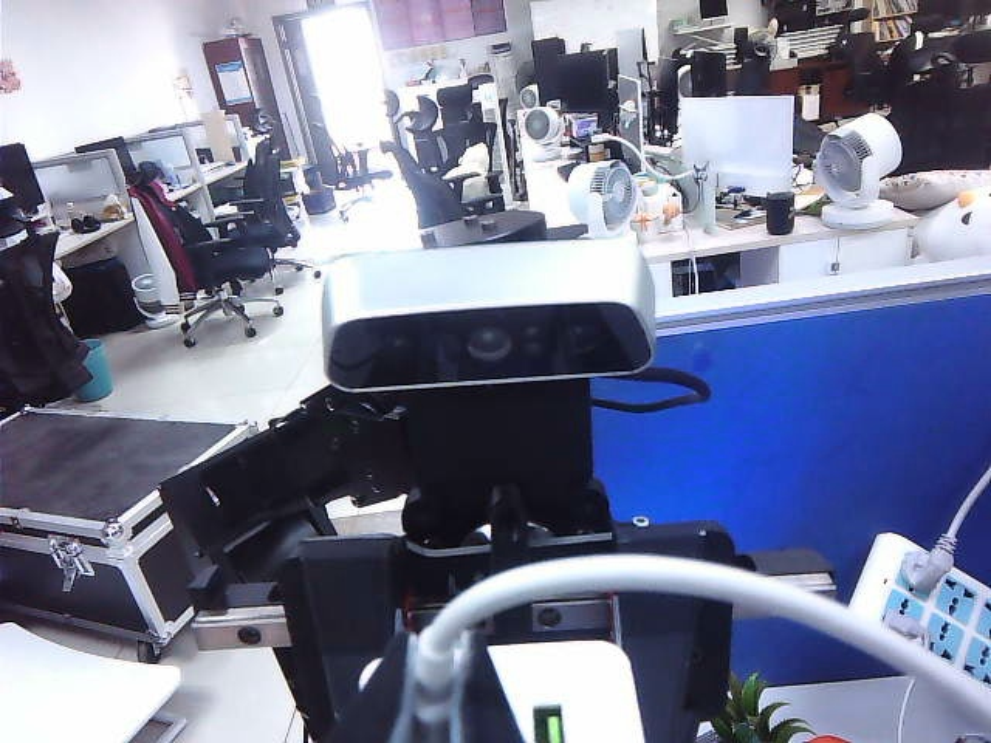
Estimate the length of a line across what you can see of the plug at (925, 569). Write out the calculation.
Actual size ≈ 4.5 cm
Opposite edges: (906, 579), (952, 556)
Apparent size = sqrt((952 - 906)^2 + (579 - 556)^2) = 51 px
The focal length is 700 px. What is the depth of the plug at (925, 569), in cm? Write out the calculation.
Distance from the camera = focal length * actual size / apparent size = 700 * 4.5 / 51 = 61.8 cm
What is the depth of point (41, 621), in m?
1.96
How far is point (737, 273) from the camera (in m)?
2.24
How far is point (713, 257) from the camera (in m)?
2.21
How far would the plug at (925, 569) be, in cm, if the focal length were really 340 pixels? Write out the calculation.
Distance from the camera = focal length * actual size / apparent size = 340 * 4.5 / 51 = 30.0 cm
